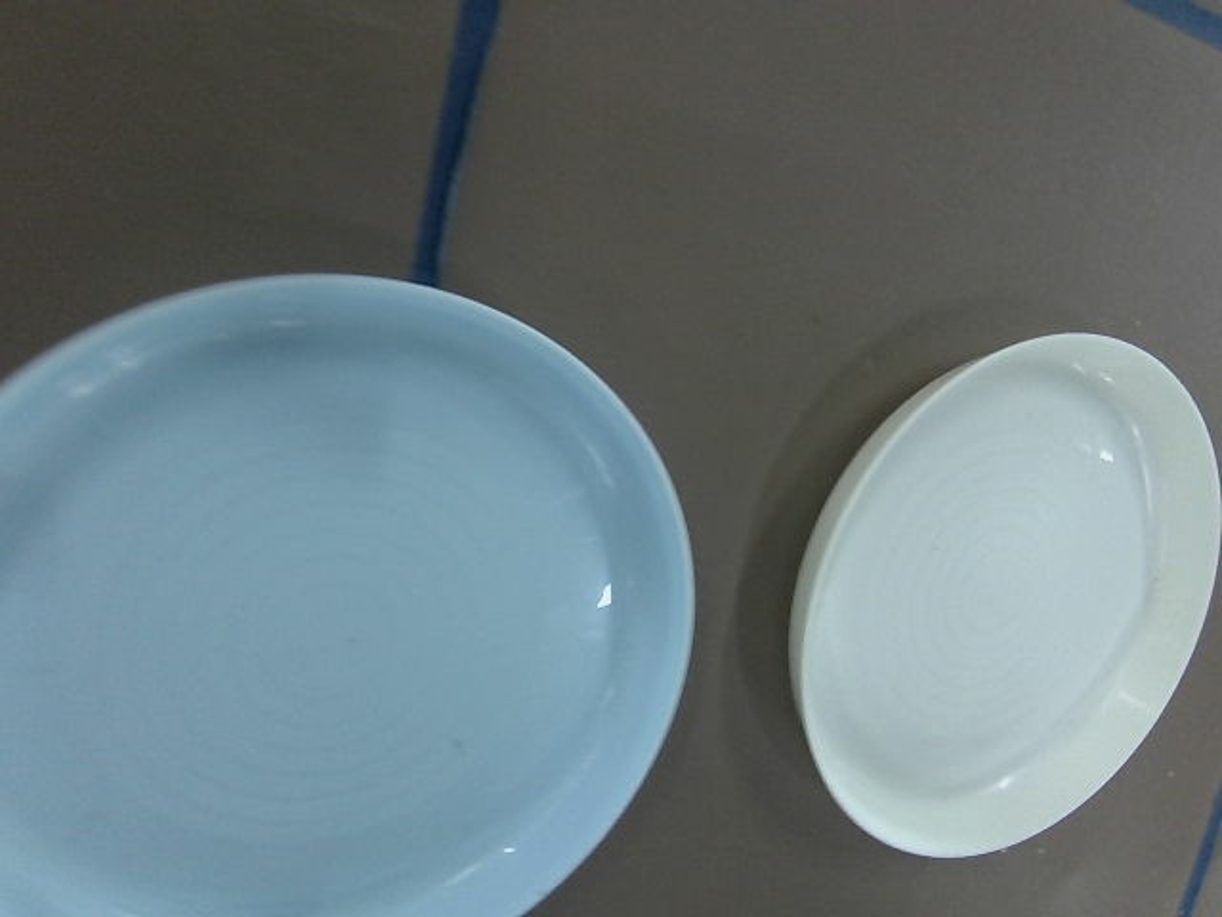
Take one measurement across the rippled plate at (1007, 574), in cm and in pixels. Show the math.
Real size ≈ 18.9 cm
Opposite edges: (874, 833), (1133, 348)
Size in pixels = √((1133 − 874)² + (833 − 348)²) = 550 px
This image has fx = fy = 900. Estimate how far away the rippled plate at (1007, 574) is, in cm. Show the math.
Distance from the camera = focal length × real size ÷ size in pixels = 900 × 18.9 ÷ 550 = 30.9 cm
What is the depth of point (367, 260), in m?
0.216
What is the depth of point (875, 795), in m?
0.309
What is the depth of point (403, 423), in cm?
22.2
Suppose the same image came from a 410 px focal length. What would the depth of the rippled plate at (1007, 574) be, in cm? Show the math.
Distance from the camera = focal length × real size ÷ size in pixels = 410 × 18.9 ÷ 550 = 14.1 cm
